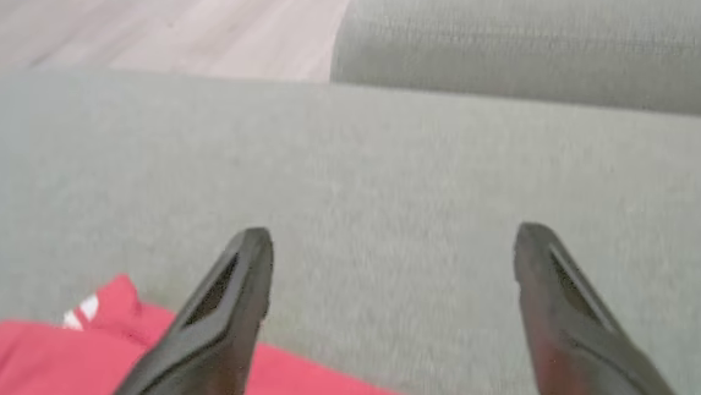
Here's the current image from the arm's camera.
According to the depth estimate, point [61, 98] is 456 mm from the camera.
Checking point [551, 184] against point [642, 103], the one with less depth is point [551, 184].
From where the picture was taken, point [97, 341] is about 231 mm away.
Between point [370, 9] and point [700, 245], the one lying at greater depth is point [370, 9].
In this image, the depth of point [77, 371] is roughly 217 mm.
